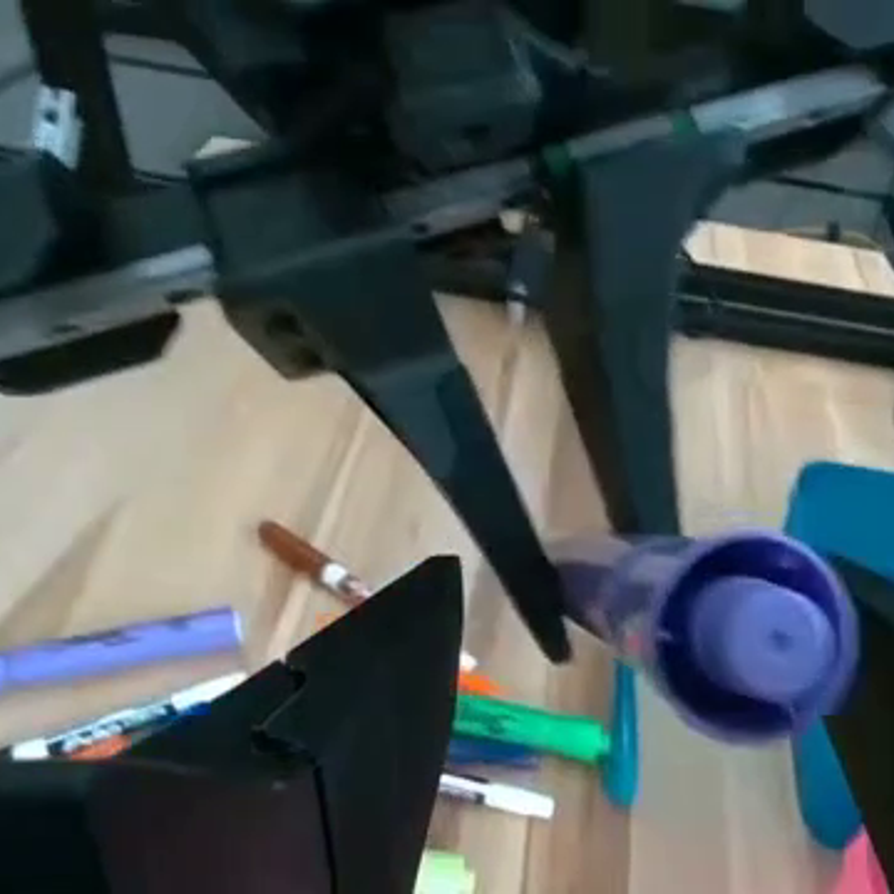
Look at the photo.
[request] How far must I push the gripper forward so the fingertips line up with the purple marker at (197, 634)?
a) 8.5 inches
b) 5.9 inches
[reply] a
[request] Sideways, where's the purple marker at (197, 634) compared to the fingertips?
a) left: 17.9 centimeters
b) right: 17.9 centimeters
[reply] a
